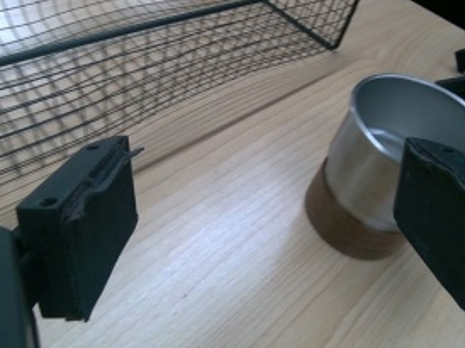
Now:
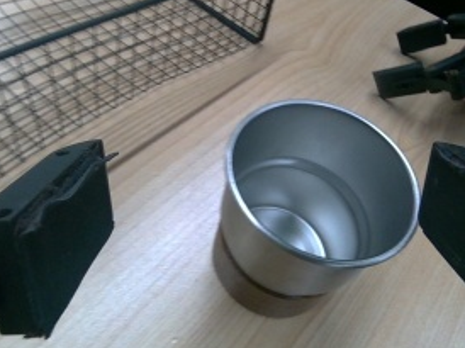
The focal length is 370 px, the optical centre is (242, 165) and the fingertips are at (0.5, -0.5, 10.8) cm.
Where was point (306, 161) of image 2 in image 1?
[392, 132]
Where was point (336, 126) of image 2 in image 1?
[426, 100]
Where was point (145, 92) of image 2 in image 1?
[231, 79]
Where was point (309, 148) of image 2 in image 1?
[398, 120]
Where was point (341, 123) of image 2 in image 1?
[430, 97]
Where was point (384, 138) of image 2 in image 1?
out of view
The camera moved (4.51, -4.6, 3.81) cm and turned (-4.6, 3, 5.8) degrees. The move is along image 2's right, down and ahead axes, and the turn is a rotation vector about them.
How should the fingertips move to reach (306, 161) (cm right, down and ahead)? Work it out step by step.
Match in image 1: (392, 132)
Lens distortion: small
Corrected for the turn = (392, 132) rotated by (4.6, -3, -5.8) degrees = (366, 89)
Disparity in y = 89 - 161 = -72 px
Pixels from centre = 89 - 165 = -76 px
Depth = (focal length * move down - pixels from centre * move ahead) / disparity = (370 * (-4.6) - (-76) * 3.81) / (-72) = (-1702 - (-289.56)) / (-72) = -1412.44 / (-72) = 19.6 cm
Right of the camera = (x - centre x) * depth / focal length = (306 - 242) * 19.6 / 370 = 3.4 cm
Down from the camera = (y - centre y) * depth / focal length = (161 - 165) * 19.6 / 370 = -0.2 cm
Offset = (right, down, depth) - fingertips = (3.4, -0.2, 19.6) - (0.5, -0.5, 10.8) = (2.9, 0.3, 8.8) cm
Between the fingers? no
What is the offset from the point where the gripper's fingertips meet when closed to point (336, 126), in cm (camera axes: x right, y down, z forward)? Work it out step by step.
Match in image 1: (426, 100)
Lens distortion: small
Corrected for the turn = (426, 100) rotated by (4.6, -3, -5.8) degrees = (397, 53)
Disparity in y = 53 - 126 = -73 px
Pixels from centre = 53 - 165 = -112 px
Depth = (focal length * move down - pixels from centre * move ahead) / disparity = (370 * (-4.6) - (-112) * 3.81) / (-73) = (-1702 - (-426.72)) / (-73) = -1275.28 / (-73) = 17.5 cm
Right of the camera = (x - centre x) * depth / focal length = (336 - 242) * 17.5 / 370 = 4.4 cm
Down from the camera = (y - centre y) * depth / focal length = (126 - 165) * 17.5 / 370 = -1.8 cm
Offset = (right, down, depth) - fingertips = (4.4, -1.8, 17.5) - (0.5, -0.5, 10.8) = (3.9, -1.3, 6.7) cm
Between the fingers? no
